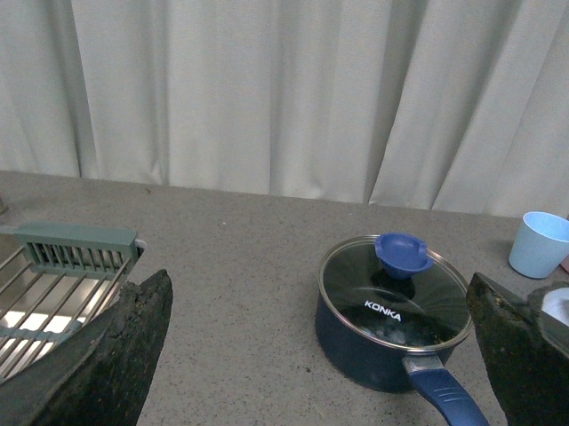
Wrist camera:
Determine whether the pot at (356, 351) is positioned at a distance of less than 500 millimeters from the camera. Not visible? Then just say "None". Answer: yes
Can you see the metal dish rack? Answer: yes
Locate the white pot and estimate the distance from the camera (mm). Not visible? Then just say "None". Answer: None
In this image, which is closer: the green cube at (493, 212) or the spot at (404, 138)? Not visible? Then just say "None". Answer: None
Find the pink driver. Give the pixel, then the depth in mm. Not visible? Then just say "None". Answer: None
